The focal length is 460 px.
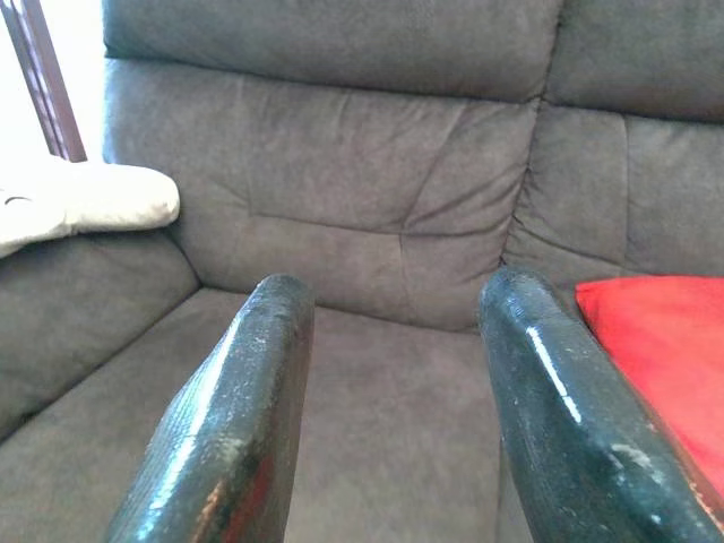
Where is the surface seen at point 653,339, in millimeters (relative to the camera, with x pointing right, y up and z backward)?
(294, -74, -473)

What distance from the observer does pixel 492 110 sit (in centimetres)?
60.9

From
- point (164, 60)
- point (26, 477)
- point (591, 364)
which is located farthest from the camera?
point (164, 60)

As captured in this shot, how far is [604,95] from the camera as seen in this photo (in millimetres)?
562

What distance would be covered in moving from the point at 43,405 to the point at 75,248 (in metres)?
0.199

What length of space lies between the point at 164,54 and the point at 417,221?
0.449m

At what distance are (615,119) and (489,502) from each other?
469 mm

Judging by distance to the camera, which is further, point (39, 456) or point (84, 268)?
point (84, 268)

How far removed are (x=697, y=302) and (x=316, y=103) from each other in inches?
20.90

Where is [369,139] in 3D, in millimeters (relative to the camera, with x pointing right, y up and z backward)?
(1, 176, -630)

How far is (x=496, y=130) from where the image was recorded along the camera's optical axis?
0.609 metres

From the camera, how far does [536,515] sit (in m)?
0.069

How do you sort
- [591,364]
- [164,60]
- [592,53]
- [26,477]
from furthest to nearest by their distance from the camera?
[164,60]
[592,53]
[26,477]
[591,364]

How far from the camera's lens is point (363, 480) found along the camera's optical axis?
0.419m

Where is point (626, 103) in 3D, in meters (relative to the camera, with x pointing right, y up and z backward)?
(0.312, 0.200, -0.557)

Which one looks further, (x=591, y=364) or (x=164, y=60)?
(x=164, y=60)

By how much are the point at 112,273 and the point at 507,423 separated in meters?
0.638

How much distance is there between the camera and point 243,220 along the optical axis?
0.675m

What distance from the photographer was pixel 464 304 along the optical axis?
650mm

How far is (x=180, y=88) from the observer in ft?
2.212

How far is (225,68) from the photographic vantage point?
2.171 feet

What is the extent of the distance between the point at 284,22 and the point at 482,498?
0.607 meters

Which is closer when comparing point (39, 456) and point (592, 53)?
point (39, 456)
